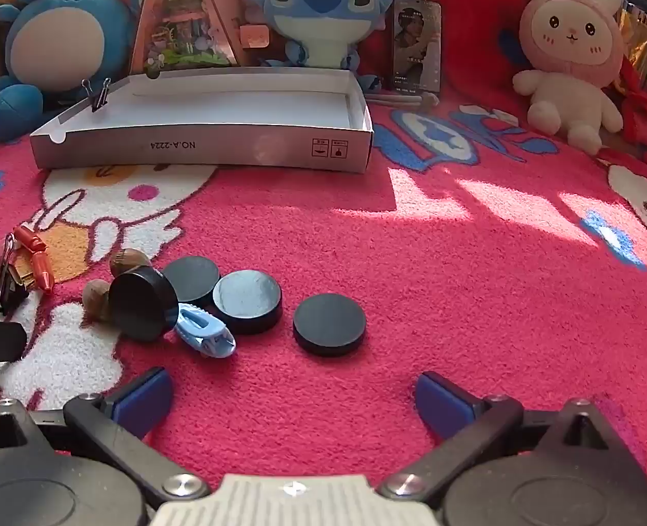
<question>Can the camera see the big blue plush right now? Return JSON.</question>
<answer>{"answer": true}</answer>
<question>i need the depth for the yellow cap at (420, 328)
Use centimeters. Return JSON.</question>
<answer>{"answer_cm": null}</answer>
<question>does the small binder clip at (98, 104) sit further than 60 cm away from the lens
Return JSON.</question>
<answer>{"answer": false}</answer>
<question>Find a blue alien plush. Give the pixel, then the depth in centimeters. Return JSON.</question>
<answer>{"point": [326, 12], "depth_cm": 39.3}</answer>
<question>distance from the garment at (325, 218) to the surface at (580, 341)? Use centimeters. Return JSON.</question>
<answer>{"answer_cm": null}</answer>
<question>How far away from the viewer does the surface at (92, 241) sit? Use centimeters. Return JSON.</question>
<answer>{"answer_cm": 20.7}</answer>
